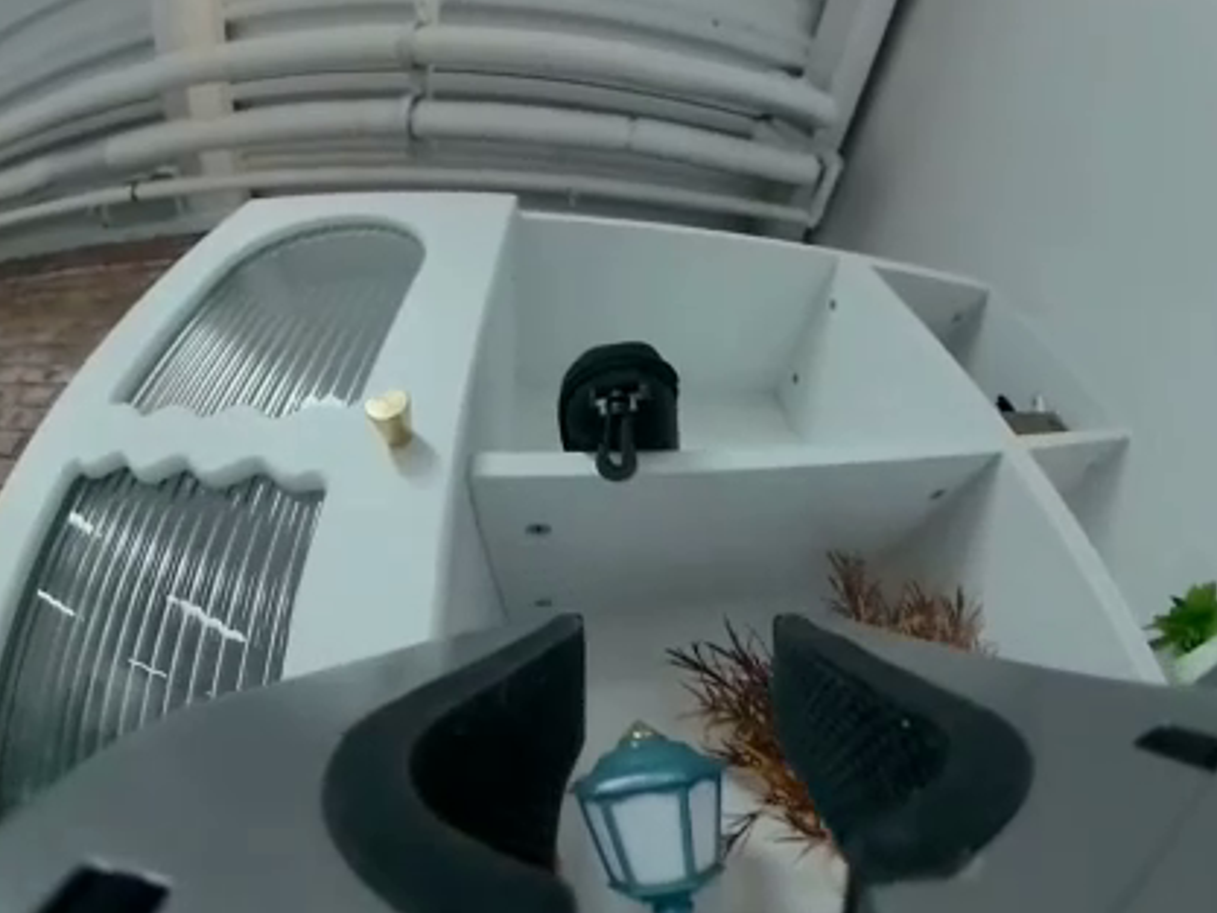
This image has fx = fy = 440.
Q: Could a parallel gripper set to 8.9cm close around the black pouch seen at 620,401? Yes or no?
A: yes
